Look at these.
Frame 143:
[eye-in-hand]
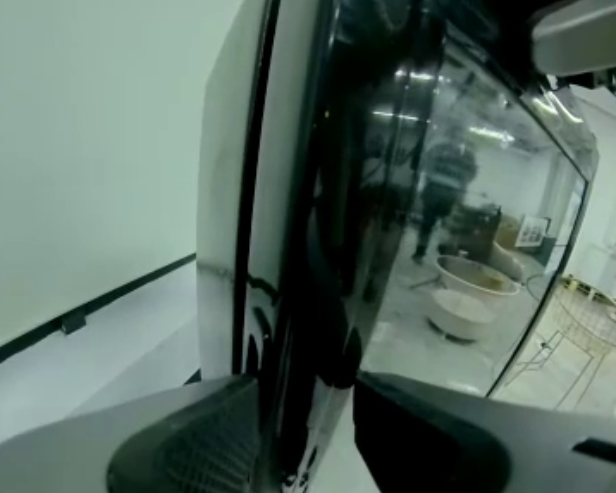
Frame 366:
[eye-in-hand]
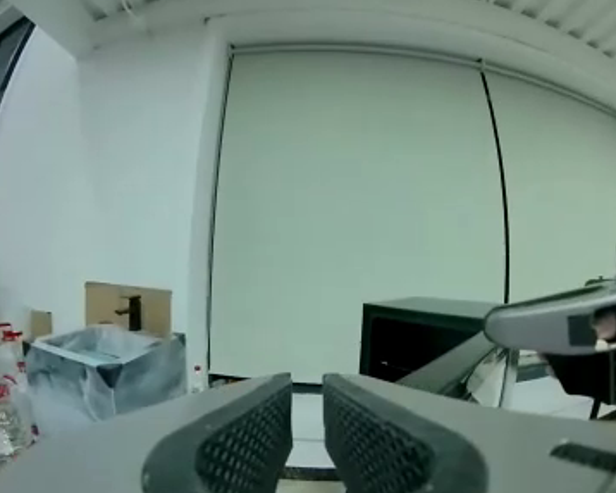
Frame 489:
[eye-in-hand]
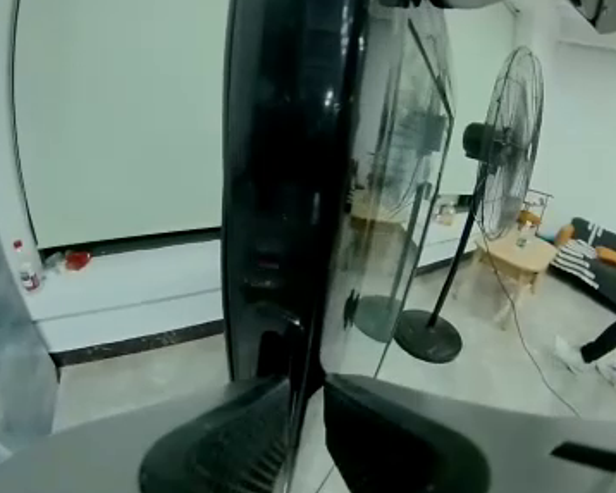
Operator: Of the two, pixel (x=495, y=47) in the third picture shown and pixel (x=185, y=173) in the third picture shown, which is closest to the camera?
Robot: pixel (x=185, y=173) in the third picture shown
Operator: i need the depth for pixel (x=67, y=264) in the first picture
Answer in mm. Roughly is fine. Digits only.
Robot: 545
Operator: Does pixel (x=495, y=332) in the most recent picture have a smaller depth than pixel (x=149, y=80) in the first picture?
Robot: No.
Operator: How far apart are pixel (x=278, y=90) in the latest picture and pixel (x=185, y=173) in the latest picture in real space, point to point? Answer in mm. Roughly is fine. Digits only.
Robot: 1139
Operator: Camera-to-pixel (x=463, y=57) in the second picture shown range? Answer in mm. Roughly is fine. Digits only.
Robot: 1425
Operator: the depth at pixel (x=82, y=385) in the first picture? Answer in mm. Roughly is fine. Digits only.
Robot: 489
